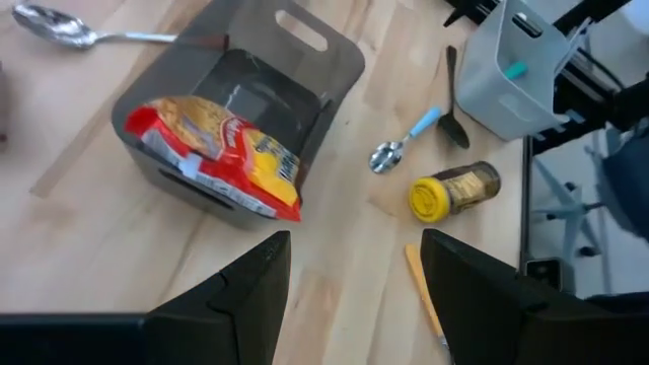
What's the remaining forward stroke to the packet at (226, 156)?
Approx. 94 millimetres
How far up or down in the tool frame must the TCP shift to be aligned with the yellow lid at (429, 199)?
Down by 78 millimetres
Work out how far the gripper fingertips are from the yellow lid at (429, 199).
Approx. 261 millimetres
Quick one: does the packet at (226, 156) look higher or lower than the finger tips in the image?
Higher
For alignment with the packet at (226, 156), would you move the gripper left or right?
Left
